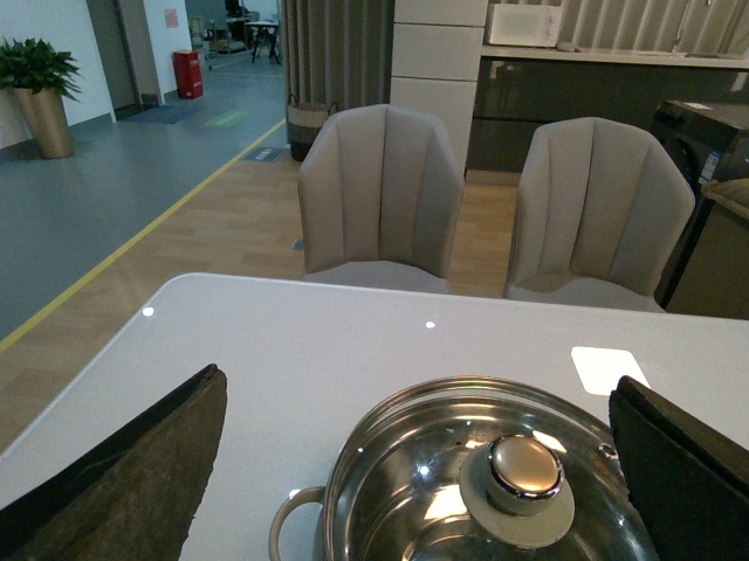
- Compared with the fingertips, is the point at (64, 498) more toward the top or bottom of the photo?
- Bottom
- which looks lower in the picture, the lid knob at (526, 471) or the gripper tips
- The lid knob at (526, 471)
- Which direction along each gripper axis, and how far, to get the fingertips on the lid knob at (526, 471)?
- 8 cm to the right, 16 cm down, 10 cm forward
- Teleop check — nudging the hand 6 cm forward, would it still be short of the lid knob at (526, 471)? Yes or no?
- Yes
